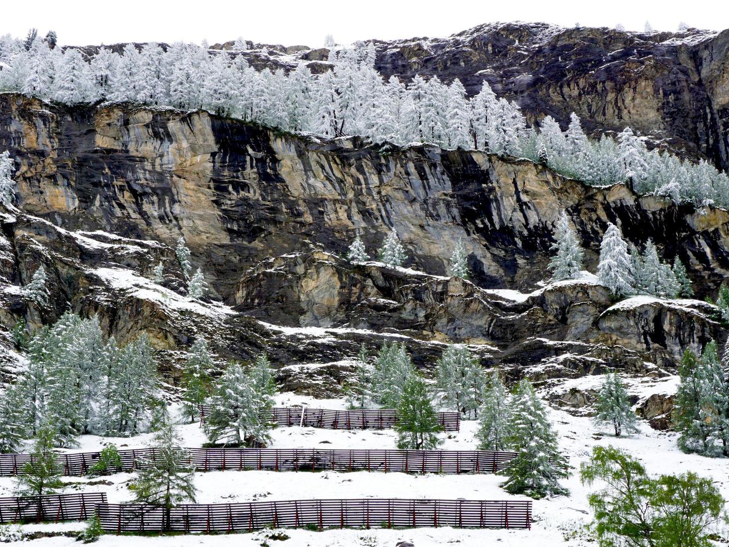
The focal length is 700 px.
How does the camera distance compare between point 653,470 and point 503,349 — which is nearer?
point 653,470

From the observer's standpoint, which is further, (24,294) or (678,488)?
(24,294)

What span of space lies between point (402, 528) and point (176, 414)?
33.3 m

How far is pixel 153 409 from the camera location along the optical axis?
2316 inches

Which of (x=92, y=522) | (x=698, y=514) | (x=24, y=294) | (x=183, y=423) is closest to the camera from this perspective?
(x=698, y=514)

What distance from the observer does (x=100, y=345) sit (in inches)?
2396

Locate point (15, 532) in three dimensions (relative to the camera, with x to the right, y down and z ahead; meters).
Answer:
(-16.47, 12.22, 32.22)

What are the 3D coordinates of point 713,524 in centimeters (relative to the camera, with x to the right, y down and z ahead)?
(1618, 1166, 3310)

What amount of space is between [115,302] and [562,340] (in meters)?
50.6

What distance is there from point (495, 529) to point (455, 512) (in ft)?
6.84

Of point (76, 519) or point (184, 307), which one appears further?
point (184, 307)

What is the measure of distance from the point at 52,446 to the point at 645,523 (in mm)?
33659

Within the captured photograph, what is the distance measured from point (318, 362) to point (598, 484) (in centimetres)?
3508

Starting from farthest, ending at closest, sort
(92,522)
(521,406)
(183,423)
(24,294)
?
(24,294) → (183,423) → (521,406) → (92,522)

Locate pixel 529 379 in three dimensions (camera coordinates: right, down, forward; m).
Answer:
(17.20, 11.11, 73.56)

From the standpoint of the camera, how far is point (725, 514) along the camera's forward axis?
23.2 m

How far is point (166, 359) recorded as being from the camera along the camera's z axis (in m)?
71.4

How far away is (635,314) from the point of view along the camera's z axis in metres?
79.3

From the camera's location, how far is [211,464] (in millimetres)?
45790

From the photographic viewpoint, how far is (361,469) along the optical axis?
46.5 m

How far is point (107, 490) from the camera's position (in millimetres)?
39766

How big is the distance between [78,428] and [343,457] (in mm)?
22800

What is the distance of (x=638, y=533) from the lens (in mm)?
23920
